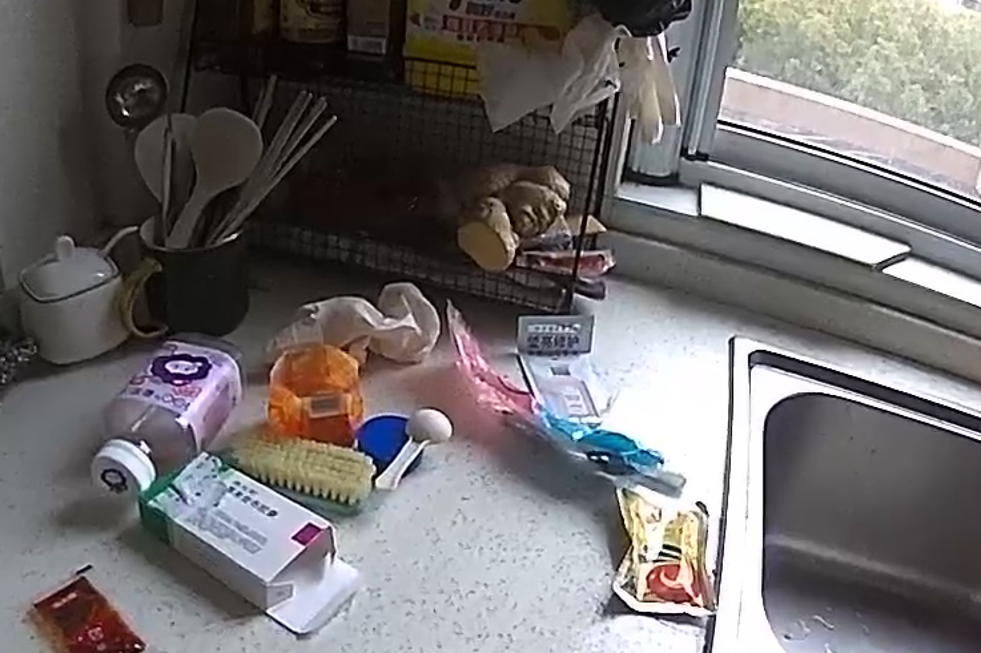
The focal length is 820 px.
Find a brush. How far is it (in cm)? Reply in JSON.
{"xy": [301, 467], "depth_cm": 48.7}
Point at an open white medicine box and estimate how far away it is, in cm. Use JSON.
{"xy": [250, 540], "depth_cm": 44.1}
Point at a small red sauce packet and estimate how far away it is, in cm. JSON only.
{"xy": [88, 627], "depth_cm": 41.1}
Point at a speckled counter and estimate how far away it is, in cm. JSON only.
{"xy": [434, 613], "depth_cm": 43.2}
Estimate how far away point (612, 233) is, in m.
0.719
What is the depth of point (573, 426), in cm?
50.8
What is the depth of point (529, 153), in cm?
68.4
